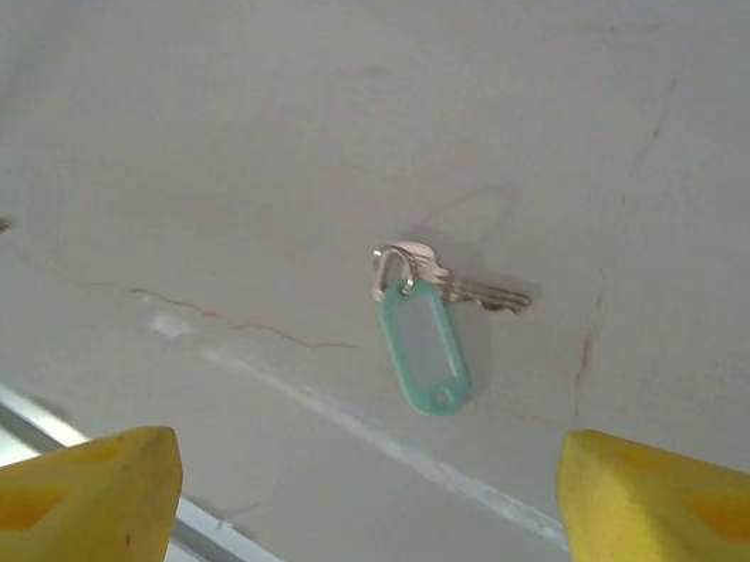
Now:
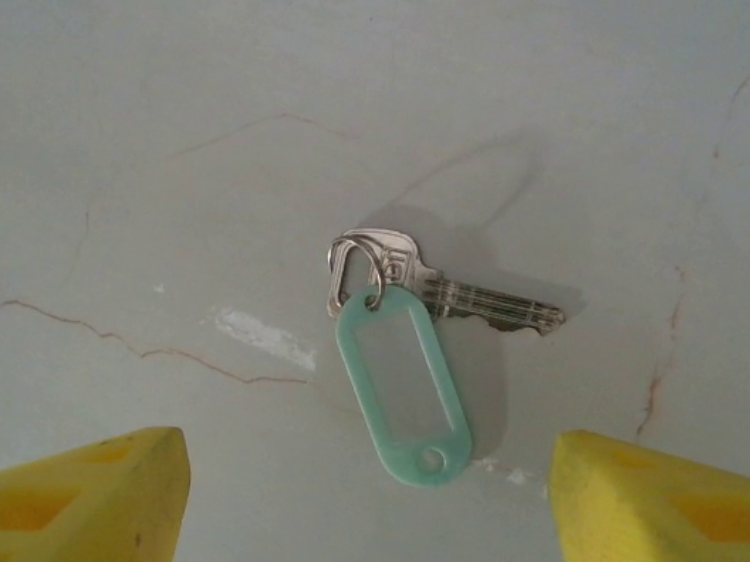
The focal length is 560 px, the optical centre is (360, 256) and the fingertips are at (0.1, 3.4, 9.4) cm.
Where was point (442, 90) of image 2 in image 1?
[451, 153]
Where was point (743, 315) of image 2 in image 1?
[642, 301]
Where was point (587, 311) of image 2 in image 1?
[544, 298]
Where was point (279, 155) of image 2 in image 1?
[342, 191]
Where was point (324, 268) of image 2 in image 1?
[370, 268]
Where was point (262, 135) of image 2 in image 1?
[330, 178]
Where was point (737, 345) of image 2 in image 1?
[639, 320]
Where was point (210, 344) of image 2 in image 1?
[287, 320]
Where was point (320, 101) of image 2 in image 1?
[371, 157]
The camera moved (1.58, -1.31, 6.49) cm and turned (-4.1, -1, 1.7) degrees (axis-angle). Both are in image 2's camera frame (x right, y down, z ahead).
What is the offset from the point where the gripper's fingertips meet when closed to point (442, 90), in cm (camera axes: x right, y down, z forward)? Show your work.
In image 1: (451, 153)
Lens distortion: small
Without the rotation = (451, 153) rotated by (4.1, 1, -1.7) degrees = (459, 108)
Parallax in y = 108 − 90 = 18 px
Pixels from centre = 108 − 256 = -148 px
Depth = (focal length × move down − pixels from centre × move ahead) ÷ parallax = (560 × (-1.31) − (-148) × 6.49) ÷ 18 = (-733.6 − (-960.52)) ÷ 18 = 226.92 ÷ 18 = 12.6 cm
Right of the camera = (x − centre x) × depth ÷ focal length = (442 − 360) × 12.6 ÷ 560 = 1.8 cm
Down from the camera = (y − centre y) × depth ÷ focal length = (90 − 256) × 12.6 ÷ 560 = -3.7 cm
Offset = (right, down, depth) − fingertips = (1.8, -3.7, 12.6) − (0.1, 3.4, 9.4) = (1.7, -7.1, 3.2) cm
Between the fingers? no
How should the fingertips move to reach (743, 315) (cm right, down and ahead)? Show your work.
In image 1: (642, 301)
Lens distortion: small
Without the rotation = (642, 301) rotated by (4.1, 1, -1.7) degrees = (654, 252)
Parallax in x = 654 − 743 = -89 px
Pixels from centre = 654 − 360 = 294 px
Depth = (focal length × move right − pixels from centre × move ahead) ÷ parallax = (560 × 1.58 − 294 × 6.49) ÷ (-89) = (884.8 − 1908.06) ÷ (-89) = -1023.26 ÷ (-89) = 11.5 cm
Right of the camera = (x − centre x) × depth ÷ focal length = (743 − 360) × 11.5 ÷ 560 = 7.9 cm
Down from the camera = (y − centre y) × depth ÷ focal length = (315 − 256) × 11.5 ÷ 560 = 1.2 cm
Offset = (right, down, depth) − fingertips = (7.9, 1.2, 11.5) − (0.1, 3.4, 9.4) = (7.8, -2.2, 2.1) cm
Between the fingers? no
